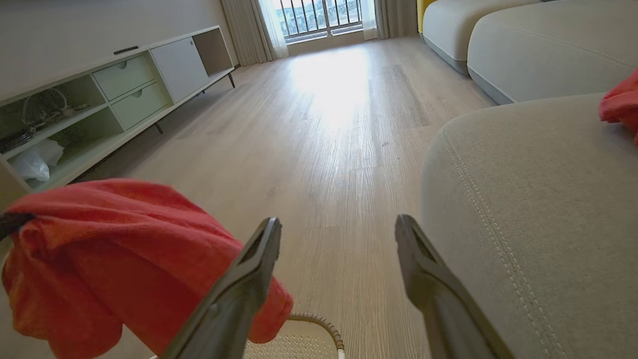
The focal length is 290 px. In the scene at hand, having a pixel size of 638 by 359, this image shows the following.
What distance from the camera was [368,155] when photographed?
1.10 meters

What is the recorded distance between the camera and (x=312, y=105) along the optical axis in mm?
1755

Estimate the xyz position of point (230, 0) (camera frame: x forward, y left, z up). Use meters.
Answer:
(3.118, 0.954, 1.945)

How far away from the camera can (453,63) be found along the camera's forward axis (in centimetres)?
162.1

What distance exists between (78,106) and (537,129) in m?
1.74

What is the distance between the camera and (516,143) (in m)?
0.34

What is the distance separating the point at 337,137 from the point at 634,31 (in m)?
0.98

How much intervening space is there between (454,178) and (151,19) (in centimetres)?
253.9

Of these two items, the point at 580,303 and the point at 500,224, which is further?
the point at 500,224

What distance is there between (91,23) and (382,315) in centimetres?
215.0

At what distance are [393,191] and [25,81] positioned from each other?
1.71 meters

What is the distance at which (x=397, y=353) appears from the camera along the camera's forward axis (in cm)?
50.7

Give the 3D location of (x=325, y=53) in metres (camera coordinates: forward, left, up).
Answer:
(3.129, -0.069, 1.380)

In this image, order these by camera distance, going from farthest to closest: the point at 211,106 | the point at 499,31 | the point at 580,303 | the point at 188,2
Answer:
the point at 188,2
the point at 211,106
the point at 499,31
the point at 580,303

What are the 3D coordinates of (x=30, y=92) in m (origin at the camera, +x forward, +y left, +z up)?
(1.079, 1.074, 0.326)

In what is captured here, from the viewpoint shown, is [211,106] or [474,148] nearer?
[474,148]

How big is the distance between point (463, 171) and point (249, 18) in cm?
349.7

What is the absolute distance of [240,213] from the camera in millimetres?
977

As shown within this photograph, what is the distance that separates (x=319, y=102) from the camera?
69.62 inches

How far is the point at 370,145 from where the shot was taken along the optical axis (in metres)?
1.17

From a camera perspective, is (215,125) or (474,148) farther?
(215,125)

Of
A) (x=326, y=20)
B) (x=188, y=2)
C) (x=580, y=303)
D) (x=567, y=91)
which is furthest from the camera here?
(x=326, y=20)

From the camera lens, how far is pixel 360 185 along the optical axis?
95.5cm
